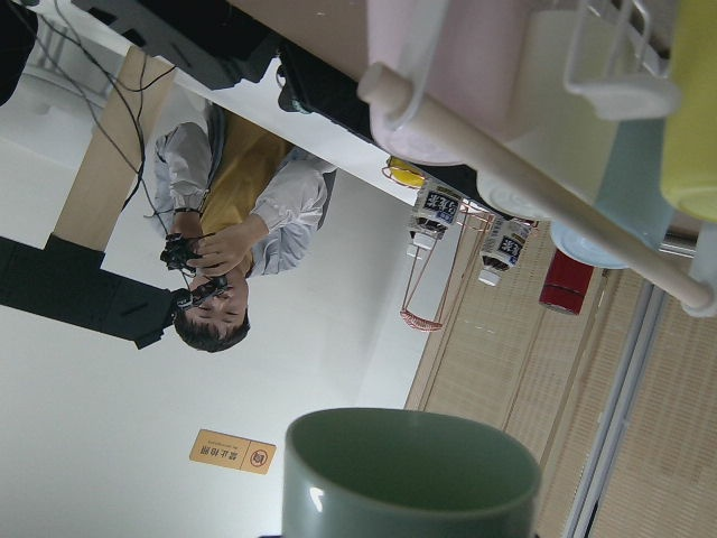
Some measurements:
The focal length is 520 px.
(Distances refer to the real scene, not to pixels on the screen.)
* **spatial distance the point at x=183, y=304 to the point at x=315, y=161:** 20.1 in.
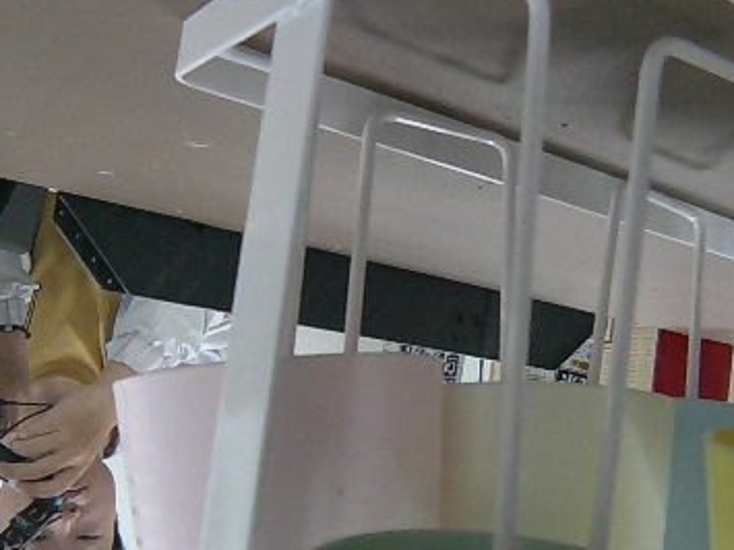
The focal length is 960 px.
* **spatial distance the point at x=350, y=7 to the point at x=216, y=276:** 14.4 in.
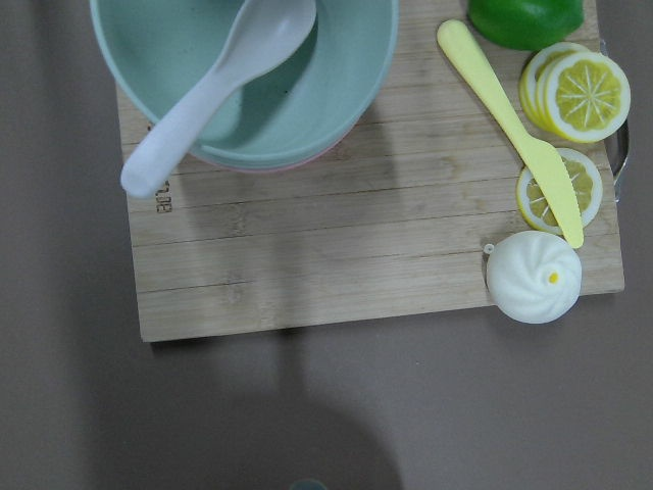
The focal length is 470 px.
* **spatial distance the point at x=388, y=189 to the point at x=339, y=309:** 3.5 in.
